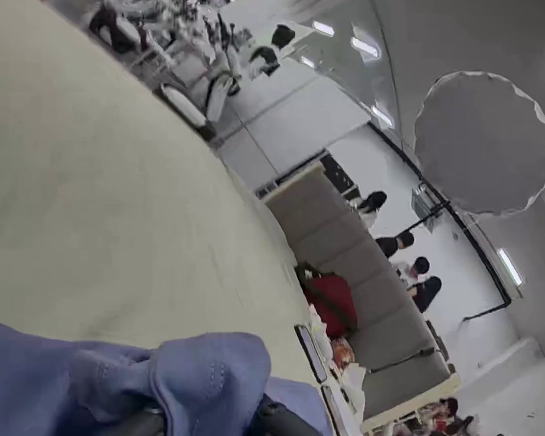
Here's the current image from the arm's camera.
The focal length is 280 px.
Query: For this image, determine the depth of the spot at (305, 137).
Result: 311 centimeters.
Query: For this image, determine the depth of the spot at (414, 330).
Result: 91 centimeters.
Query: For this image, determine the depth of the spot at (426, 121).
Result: 150 centimeters.
